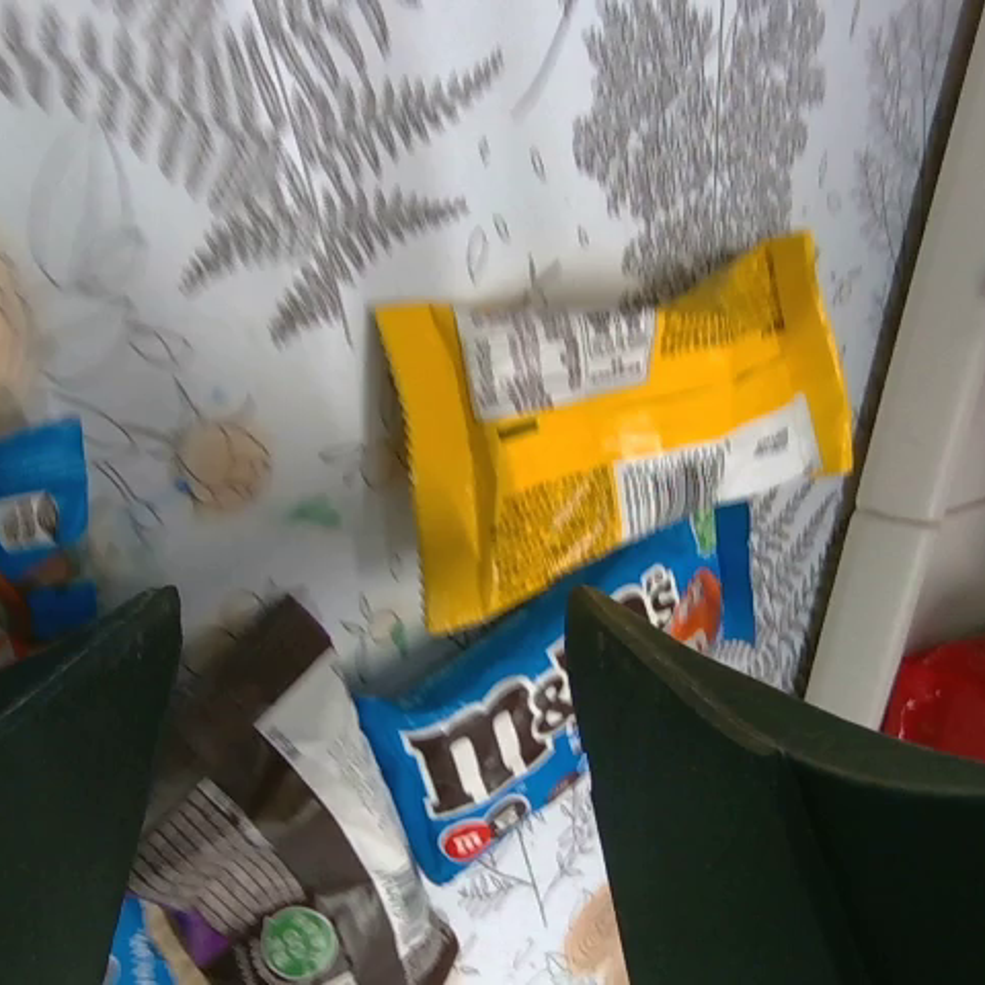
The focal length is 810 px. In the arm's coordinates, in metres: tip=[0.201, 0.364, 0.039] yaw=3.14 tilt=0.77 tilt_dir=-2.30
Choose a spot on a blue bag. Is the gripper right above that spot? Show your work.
Blue bag: at (479, 747)
Spot straight below the gripper: (308, 562)
Gap right in the picture ≈ 0.031 m
Gap up in the picture ≈ -0.044 m
Picture right, in the arm's axes = (cos(yaw), sin(yaw)) = (cos(3.14), sin(3.14)) = (-1.000, 0.002)
Picture up, in the arm's axes = (-sin(yaw), cos(yaw)) = (-0.002, -1.000)
Move = gap right * picture right + gap up * picture up = 0.031 * (-1.000, 0.002) + (-0.044) * (-0.002, -1.000) = (-0.031, 0.044) m
Goal = tip + move = (0.201, 0.364) + (-0.031, 0.044) = (0.170, 0.408) m
Distance to move = sqrt((-0.031)^2 + 0.044^2) = 0.054 m
Lined up (within 0.02 m)? 0.054 >= 0.02, so no
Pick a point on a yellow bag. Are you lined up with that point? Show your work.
Yellow bag: at (569, 431)
Spot straight below the gripper: (308, 562)
Gap right in the picture ≈ 0.053 m
Gap up in the picture ≈ 0.025 m
Picture right, in the arm's axes = (cos(yaw), sin(yaw)) = (cos(3.14), sin(3.14)) = (-1.000, 0.002)
Picture up, in the arm's axes = (-sin(yaw), cos(yaw)) = (-0.002, -1.000)
Move = gap right * picture right + gap up * picture up = 0.053 * (-1.000, 0.002) + 0.025 * (-0.002, -1.000) = (-0.053, -0.025) m
Goal = tip + move = (0.201, 0.364) + (-0.053, -0.025) = (0.148, 0.339) m
Distance to move = sqrt((-0.053)^2 + (-0.025)^2) = 0.059 m
Lined up (within 0.02 m)? 0.059 >= 0.02, so no
